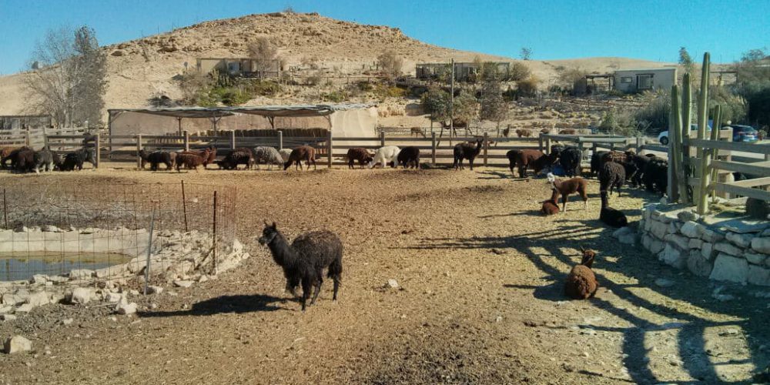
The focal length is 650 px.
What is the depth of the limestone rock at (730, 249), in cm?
834.4
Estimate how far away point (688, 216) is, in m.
9.34
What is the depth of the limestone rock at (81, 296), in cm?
779.7
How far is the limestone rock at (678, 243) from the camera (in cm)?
931.2
